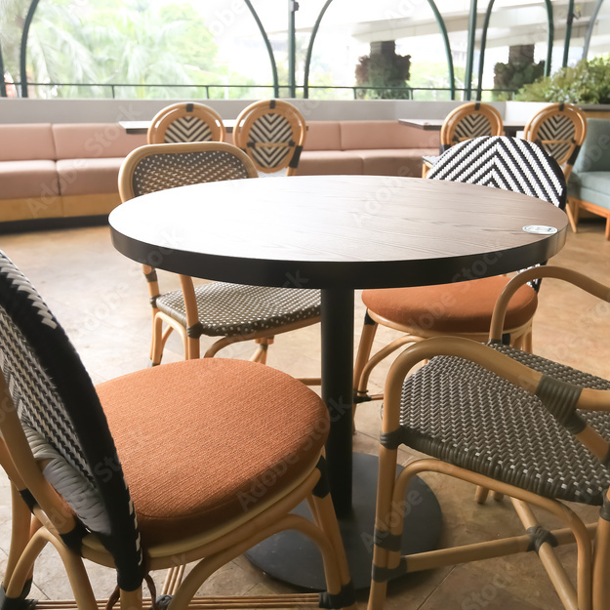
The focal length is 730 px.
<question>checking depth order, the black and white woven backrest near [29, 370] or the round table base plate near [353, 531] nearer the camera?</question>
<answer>The black and white woven backrest is the nearer one.</answer>
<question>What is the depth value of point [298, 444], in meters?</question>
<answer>1.215 m, roughly.</answer>
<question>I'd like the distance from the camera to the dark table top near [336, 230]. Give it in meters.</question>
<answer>Estimated at 1.373 m.</answer>
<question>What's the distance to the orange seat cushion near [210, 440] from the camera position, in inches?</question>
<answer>I'd say 48.0 in.</answer>
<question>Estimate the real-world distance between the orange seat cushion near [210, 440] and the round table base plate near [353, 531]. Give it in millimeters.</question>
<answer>It comes to 640 mm.</answer>
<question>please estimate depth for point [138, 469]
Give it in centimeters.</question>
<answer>114.6 cm or so.</answer>
